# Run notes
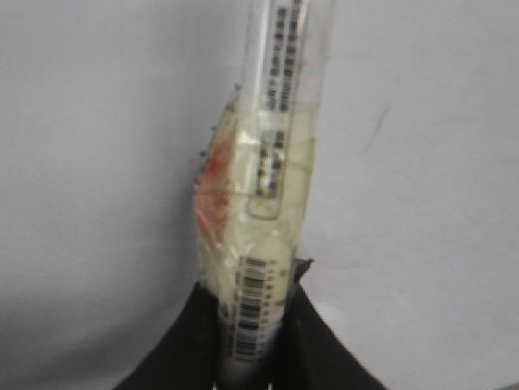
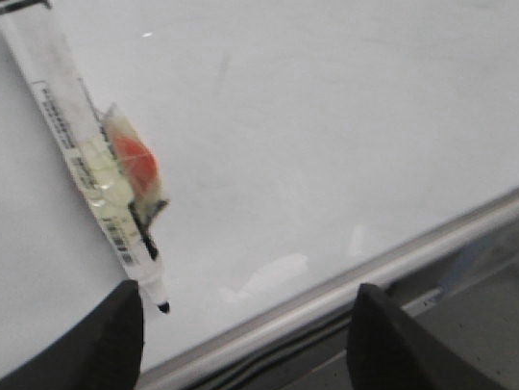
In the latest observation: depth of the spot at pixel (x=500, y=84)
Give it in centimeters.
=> 24.5 cm.
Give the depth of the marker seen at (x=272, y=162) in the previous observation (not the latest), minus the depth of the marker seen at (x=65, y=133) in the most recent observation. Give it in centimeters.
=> -7.9 cm.
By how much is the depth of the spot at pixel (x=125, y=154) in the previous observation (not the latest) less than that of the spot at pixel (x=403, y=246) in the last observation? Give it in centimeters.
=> 14.2 cm.
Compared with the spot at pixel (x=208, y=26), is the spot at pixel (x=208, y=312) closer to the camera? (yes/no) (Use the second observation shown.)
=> No.
